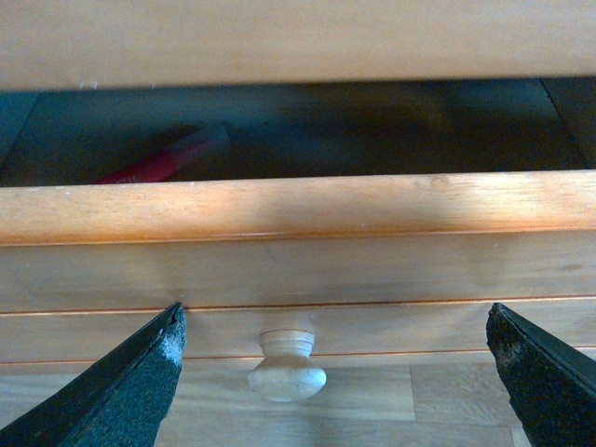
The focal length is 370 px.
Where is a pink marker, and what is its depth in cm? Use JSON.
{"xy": [211, 140], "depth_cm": 21.1}
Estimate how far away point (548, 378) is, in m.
0.077
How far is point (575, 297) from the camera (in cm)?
9.9
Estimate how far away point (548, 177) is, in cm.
7.0
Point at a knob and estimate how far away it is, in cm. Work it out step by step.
Position in the image: (286, 377)
Endpoints: (286, 330), (286, 400)
Size in the image = 400 − 330 = 70 px
True size ≈ 1.9 cm
Distance from the camera = focal length × true size ÷ size in the image = 370 × 1.9 ÷ 70 = 10.0 cm
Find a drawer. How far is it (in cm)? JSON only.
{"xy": [379, 209], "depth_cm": 6.9}
